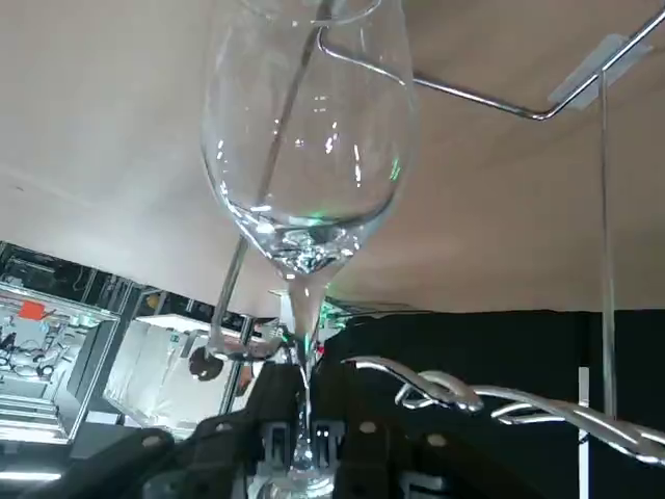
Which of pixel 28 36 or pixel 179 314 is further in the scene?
pixel 179 314

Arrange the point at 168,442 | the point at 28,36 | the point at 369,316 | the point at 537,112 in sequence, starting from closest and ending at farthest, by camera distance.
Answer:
the point at 168,442
the point at 537,112
the point at 28,36
the point at 369,316

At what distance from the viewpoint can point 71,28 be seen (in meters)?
0.35

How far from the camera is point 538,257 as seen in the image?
0.59 m

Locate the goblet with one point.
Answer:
(307, 134)

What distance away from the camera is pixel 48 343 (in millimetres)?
4666

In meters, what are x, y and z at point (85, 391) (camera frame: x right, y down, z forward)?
(-2.843, 1.566, 4.529)

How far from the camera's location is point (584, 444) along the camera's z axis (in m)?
1.14

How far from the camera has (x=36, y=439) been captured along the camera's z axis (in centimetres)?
430.4

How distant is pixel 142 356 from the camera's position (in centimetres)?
413.7

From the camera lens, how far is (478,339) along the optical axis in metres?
1.19

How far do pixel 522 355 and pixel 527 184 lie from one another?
0.94 meters

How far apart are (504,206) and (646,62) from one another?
0.22 meters

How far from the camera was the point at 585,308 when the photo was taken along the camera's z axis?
764 millimetres

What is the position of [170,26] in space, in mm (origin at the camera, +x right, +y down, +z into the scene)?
(-135, -186, 325)

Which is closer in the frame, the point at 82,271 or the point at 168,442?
the point at 168,442

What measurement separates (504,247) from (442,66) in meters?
0.35

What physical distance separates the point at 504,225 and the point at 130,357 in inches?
184.13
